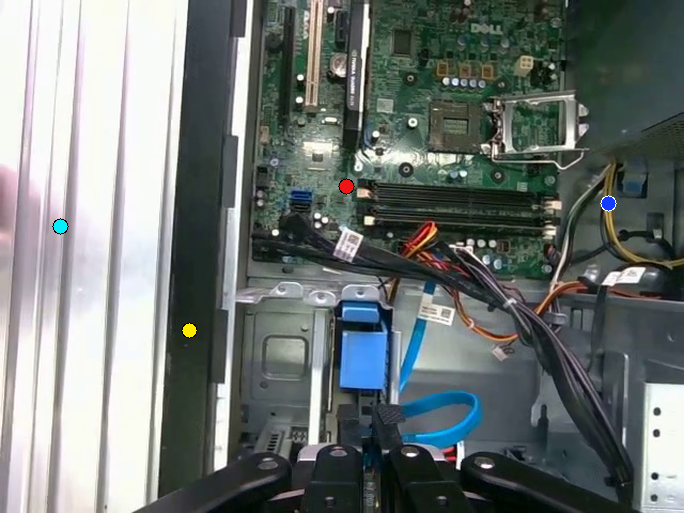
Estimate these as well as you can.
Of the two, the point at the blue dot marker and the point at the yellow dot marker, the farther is the point at the blue dot marker.
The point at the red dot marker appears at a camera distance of 339 millimeters.
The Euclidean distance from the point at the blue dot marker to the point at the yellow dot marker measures 314 millimeters.
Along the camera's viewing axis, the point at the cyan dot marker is 350 millimeters out.
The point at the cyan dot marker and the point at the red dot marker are 241 millimeters apart.
